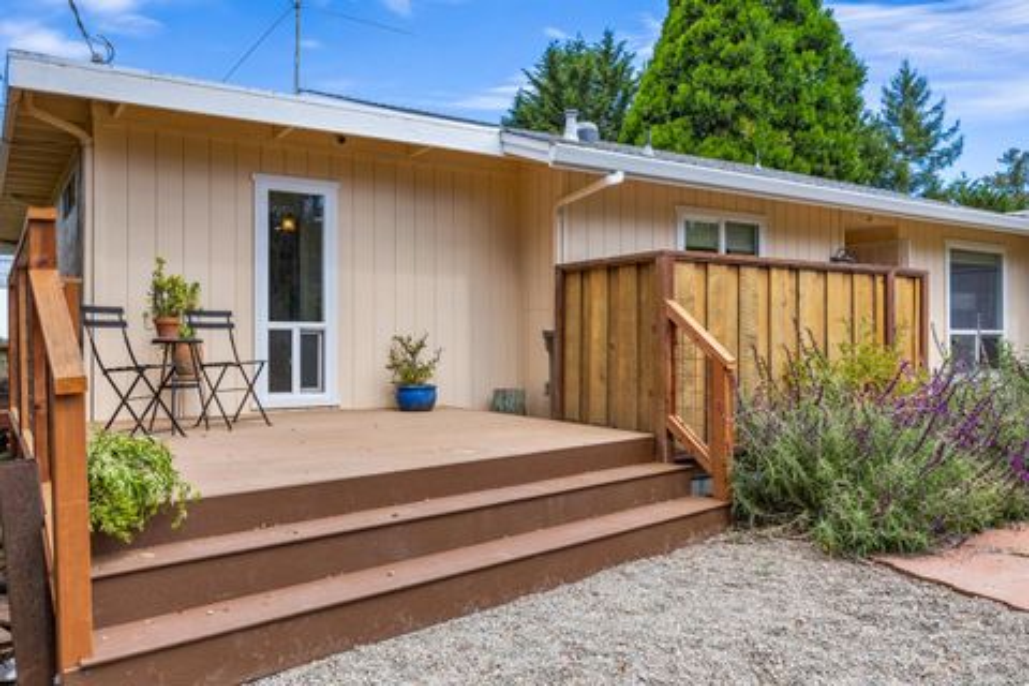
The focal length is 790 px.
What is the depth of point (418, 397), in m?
6.086
